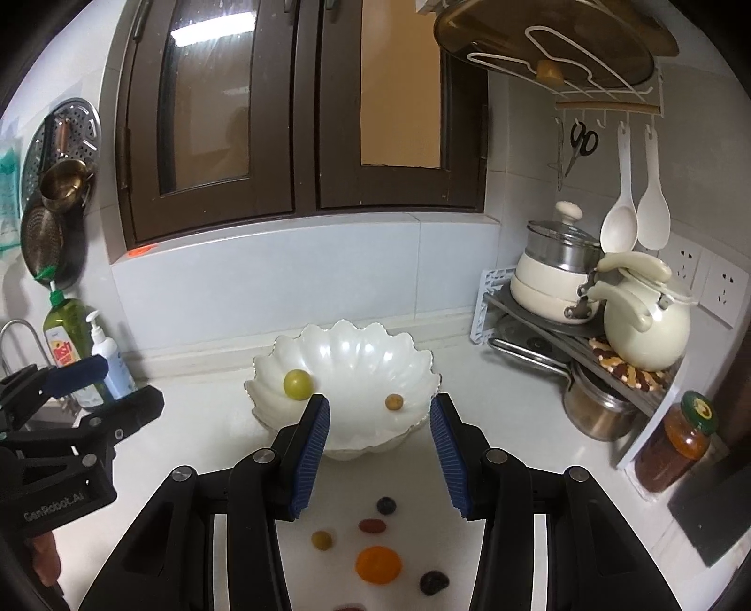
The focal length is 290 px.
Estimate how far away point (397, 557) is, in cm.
21.4
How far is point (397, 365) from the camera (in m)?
0.483
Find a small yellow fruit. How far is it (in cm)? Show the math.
Location: (298, 382)
Edge pixels: (298, 369), (298, 400)
Span in pixels = 400 - 369 = 31 px
Real span ≈ 4.8 cm
Depth = focal length * real span / span in pixels = 290 * 4.8 / 31 = 44.9 cm
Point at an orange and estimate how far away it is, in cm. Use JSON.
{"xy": [379, 565], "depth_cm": 20.3}
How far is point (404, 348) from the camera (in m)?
0.488
